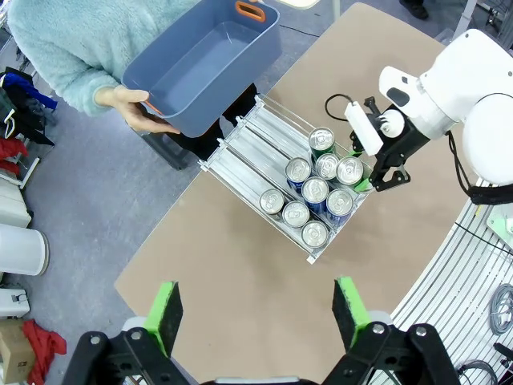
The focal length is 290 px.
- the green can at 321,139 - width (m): 0.053
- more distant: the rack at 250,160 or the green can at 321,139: rack
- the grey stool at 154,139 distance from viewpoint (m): 1.481
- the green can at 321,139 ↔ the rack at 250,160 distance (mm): 230
